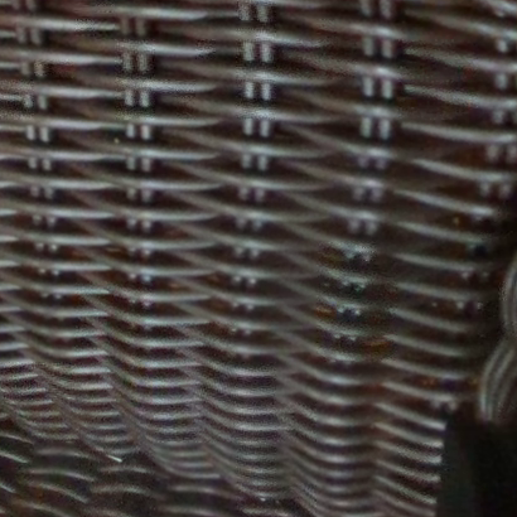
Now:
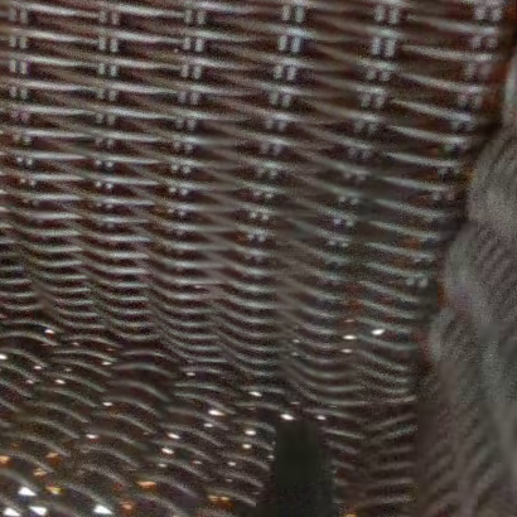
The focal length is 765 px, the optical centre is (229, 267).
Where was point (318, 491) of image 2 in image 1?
on the gripper
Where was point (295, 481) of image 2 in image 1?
on the gripper
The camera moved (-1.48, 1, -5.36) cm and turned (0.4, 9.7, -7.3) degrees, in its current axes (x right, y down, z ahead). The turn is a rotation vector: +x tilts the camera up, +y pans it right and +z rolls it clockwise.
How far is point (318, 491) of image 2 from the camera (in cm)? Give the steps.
Match in image 1: it moves with the camera, so can't triangulate
Estimated depth ≈ 9.9 cm
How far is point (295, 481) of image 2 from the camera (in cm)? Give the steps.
Match in image 1: it moves with the camera, so can't triangulate
Estimated depth ≈ 10.1 cm
